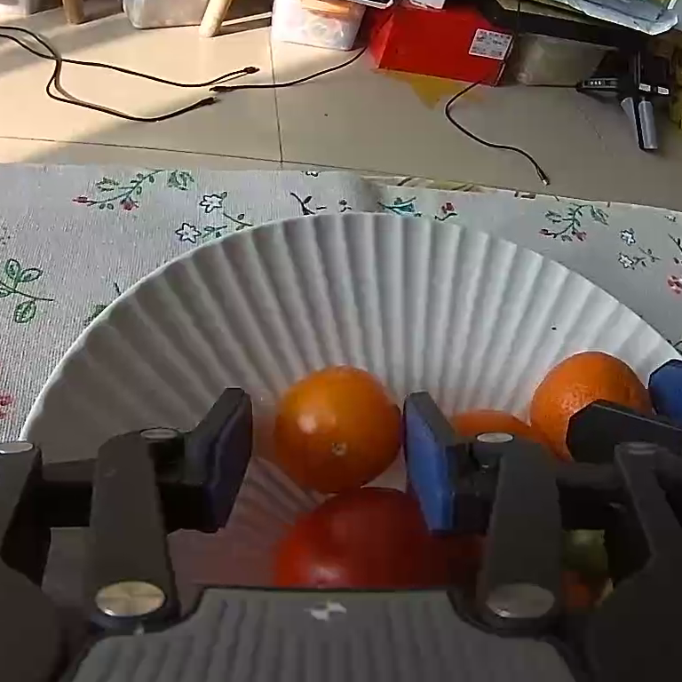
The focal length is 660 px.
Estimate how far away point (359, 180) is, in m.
0.27
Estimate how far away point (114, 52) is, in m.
0.92
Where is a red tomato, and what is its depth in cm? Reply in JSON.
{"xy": [356, 541], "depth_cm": 13.1}
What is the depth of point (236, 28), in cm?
103.3
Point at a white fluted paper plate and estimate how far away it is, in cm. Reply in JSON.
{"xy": [374, 270], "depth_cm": 19.6}
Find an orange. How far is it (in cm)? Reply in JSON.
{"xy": [338, 439], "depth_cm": 14.3}
